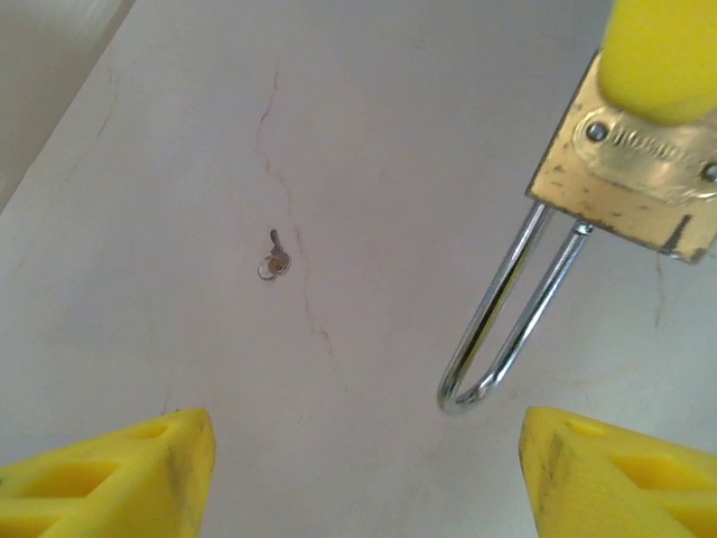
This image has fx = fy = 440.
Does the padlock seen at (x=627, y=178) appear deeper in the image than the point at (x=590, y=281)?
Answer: No
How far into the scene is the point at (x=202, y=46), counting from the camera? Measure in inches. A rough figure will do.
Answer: Somewhere near 14 in.
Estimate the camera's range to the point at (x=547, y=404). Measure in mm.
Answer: Maybe 183 mm.
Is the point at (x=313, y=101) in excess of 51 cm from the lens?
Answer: No
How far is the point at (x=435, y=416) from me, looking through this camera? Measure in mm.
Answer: I'd say 199 mm.
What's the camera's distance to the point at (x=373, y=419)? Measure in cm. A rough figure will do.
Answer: Somewhere near 21 cm.
